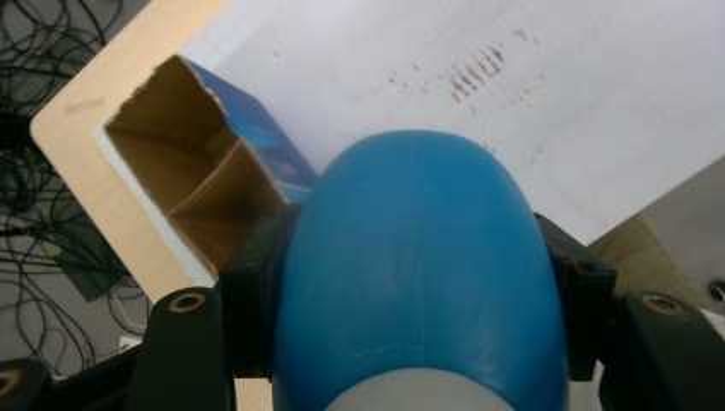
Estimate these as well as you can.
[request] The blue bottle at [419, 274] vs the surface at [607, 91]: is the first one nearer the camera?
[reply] Yep
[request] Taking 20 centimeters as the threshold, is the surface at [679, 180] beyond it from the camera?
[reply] Yep
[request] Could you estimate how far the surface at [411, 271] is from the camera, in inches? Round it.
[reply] Approx. 3 inches
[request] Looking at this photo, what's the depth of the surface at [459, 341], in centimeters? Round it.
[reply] Approx. 6 centimeters
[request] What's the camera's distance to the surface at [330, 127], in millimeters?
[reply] Approx. 467 millimeters
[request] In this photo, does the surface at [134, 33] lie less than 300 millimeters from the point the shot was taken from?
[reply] Nope
